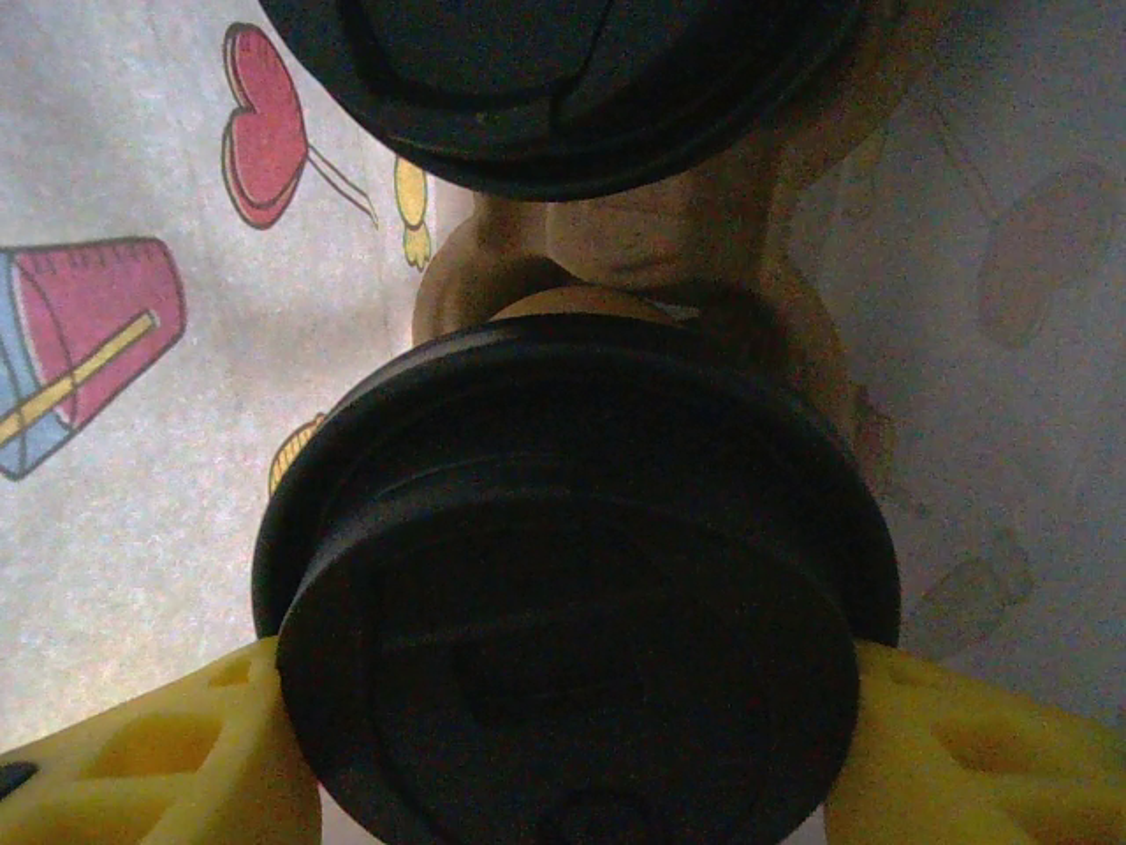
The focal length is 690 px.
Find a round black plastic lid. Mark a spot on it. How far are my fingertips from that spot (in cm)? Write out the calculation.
Where the fingertips would meet: pixel (575, 685), depth: about 9.3 cm
Round black plastic lid: pixel (572, 564), depth: about 7.0 cm
Ahead = object depth - fingertip depth = 7.0 - 9.3 = -2.3 cm
Right of the fingertips: about -0.1 cm
Down from the fingertips: about -2.1 cm
Straight-line distance = sqrt(ahead^2 + right^2 + down^2) = sqrt((-2.3)^2 + (-0.1)^2 + (-2.1)^2) = 3.1 cm
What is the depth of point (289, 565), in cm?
8.9
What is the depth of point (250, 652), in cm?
8.8
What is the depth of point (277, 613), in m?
0.092
